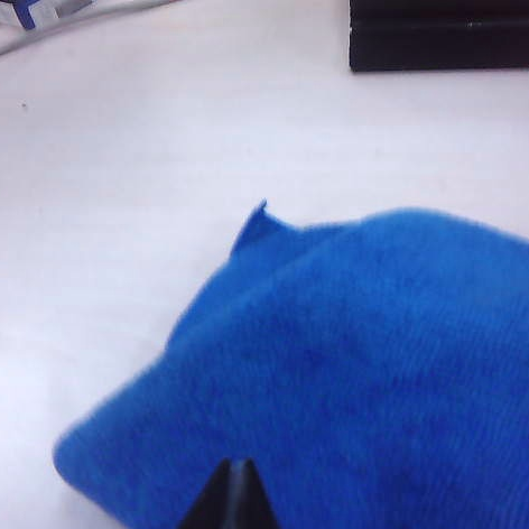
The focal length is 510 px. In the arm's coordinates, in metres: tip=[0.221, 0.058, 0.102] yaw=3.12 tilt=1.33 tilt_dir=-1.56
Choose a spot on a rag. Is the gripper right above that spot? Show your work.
Rag: pixel (400, 359)
Spot straight below the gripper: below the image
Error right in the image ≈ 0.036 m
Error up in the image ≈ 0.035 m
Image right, in the arm's axes = (cos(yaw), sin(yaw)) = (cos(3.12), sin(3.12)) = (-1.000, 0.022)
Image up, in the arm's axes = (-sin(yaw), cos(yaw)) = (-0.022, -1.000)
Move = error right × image right + error up × image up = 0.036 × (-1.000, 0.022) + 0.035 × (-0.022, -1.000) = (-0.037, -0.034) m
New position = tip + move = (0.221, 0.058) + (-0.037, -0.034) = (0.184, 0.024) m
Length of the move = √((-0.037)² + (-0.034)²) = 0.050 m
Lined up (within 0.02 m)? 0.050 ≥ 0.02, so no
